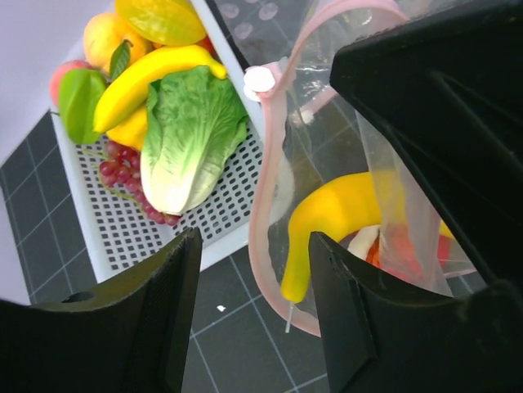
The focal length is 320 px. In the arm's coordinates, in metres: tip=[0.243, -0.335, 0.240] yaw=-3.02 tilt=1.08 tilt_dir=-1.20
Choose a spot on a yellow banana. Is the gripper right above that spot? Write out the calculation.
Yellow banana: pixel (126, 93)
Going straight down, the gripper lands at: (345, 241)
Gap right in the picture ≈ -0.215 m
Gap up in the picture ≈ 0.166 m
Picture right, in the arm's axes = (cos(yaw), sin(yaw)) = (cos(-3.02), sin(-3.02)) = (-0.993, -0.121)
Picture up, in the arm's axes = (-sin(yaw), cos(yaw)) = (0.121, -0.993)
Move = gap right × picture right + gap up × picture up = -0.215 × (-0.993, -0.121) + 0.166 × (0.121, -0.993) = (0.234, -0.139) m
Target = tip + move = (0.243, -0.335) + (0.234, -0.139) = (0.477, -0.474) m
Length of the move = √(0.234² + (-0.139)²) = 0.272 m
Lined up (within 0.02 m)? 0.272 ≥ 0.02, so no
